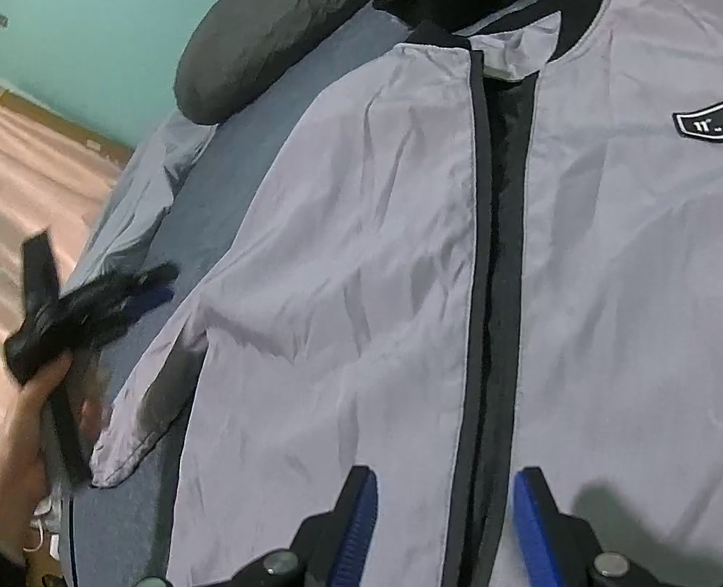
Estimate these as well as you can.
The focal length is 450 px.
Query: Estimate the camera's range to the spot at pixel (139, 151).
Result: ~1.558 metres
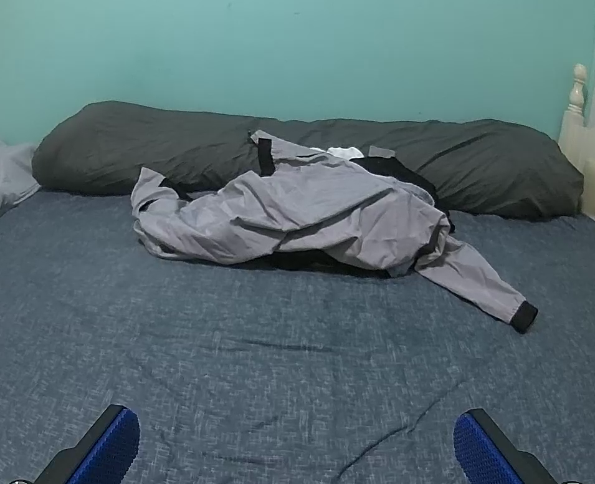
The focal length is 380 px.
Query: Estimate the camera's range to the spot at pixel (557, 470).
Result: ~0.365 metres
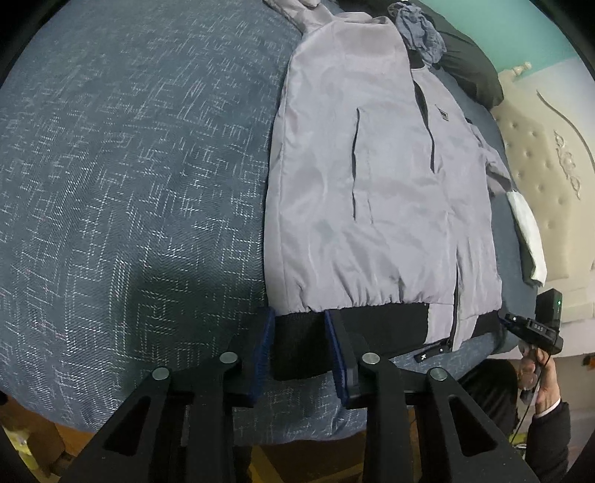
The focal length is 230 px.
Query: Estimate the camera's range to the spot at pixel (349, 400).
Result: ~0.066 metres
